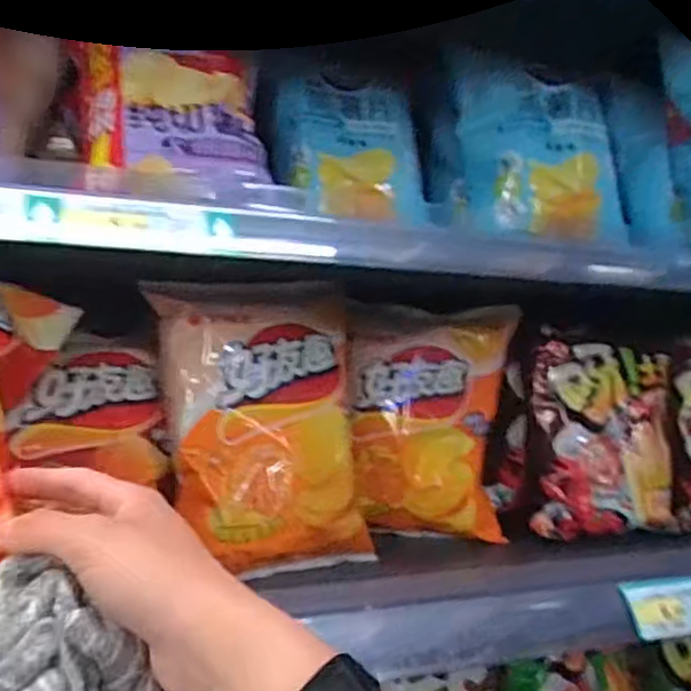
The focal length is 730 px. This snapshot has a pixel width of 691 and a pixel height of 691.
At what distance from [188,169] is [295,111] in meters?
0.189

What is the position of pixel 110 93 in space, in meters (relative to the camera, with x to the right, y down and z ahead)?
(-0.170, -0.182, 0.529)

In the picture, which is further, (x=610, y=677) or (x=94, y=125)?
(x=610, y=677)

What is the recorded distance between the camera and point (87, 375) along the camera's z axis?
0.520 meters

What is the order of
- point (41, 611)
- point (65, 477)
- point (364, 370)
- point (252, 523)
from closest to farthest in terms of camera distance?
1. point (41, 611)
2. point (65, 477)
3. point (252, 523)
4. point (364, 370)

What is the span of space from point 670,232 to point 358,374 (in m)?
0.324

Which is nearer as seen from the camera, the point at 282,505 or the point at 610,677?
the point at 282,505

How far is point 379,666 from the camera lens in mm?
655

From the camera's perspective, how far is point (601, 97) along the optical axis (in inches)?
29.38

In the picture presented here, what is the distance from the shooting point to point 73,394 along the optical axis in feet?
1.679

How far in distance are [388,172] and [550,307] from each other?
18.9 centimetres

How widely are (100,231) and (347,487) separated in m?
0.261

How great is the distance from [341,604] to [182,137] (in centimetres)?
44.8

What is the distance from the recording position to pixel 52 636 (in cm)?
30.9

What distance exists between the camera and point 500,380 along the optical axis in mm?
668

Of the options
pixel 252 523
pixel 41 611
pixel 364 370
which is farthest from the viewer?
pixel 364 370

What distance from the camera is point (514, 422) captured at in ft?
2.307

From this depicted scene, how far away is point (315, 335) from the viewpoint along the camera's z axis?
574mm

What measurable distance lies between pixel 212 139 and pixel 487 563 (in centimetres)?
46.2

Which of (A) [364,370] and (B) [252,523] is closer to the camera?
(B) [252,523]

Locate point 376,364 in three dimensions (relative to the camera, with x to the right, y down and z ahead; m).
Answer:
(0.027, 0.016, 0.639)

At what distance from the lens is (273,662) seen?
0.293 meters

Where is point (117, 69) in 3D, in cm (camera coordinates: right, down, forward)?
(-16.9, -20.4, 54.1)
